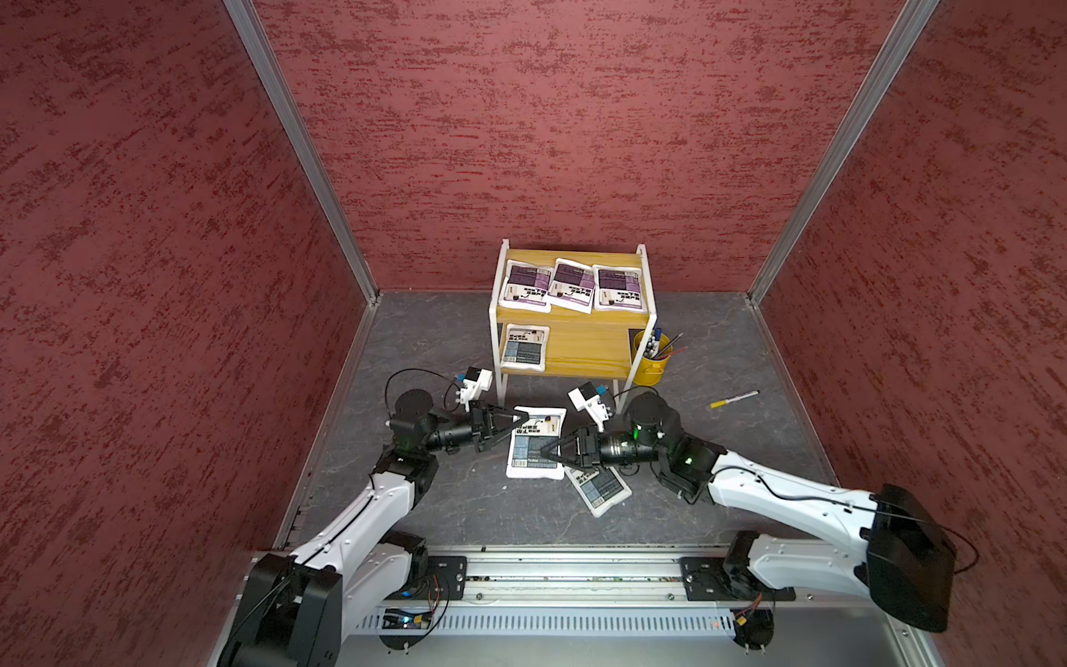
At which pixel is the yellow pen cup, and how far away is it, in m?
(657, 347), 0.987 m
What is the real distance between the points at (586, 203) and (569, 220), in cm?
6.7
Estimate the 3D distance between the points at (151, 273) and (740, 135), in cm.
110.8
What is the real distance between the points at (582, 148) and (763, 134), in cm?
40.4
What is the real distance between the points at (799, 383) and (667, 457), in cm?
69.1
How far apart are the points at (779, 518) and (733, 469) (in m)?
0.07
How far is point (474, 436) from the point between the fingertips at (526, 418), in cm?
10.9
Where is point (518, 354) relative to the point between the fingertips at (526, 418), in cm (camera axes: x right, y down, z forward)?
-2.6, -10.6, 14.9
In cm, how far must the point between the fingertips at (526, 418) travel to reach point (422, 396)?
19.2
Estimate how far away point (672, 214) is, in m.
1.06
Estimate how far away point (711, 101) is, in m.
0.84
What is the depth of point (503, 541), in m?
0.80
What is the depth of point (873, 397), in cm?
82.8
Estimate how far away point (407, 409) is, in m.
0.62
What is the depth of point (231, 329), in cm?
71.6
